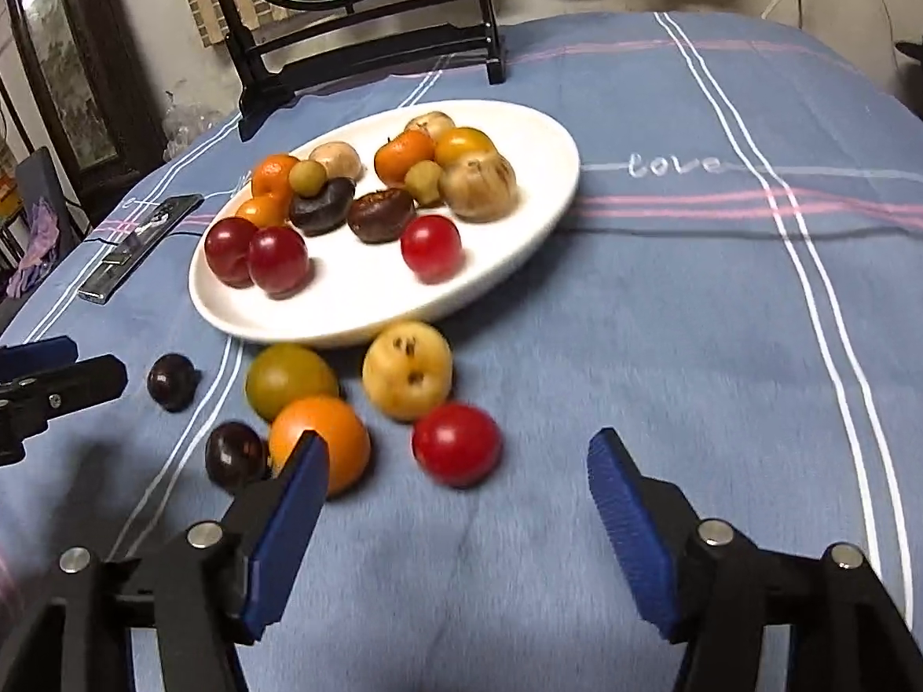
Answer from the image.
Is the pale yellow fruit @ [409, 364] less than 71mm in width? Yes.
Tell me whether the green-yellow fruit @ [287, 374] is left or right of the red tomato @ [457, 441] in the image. left
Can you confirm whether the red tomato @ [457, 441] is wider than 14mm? Yes.
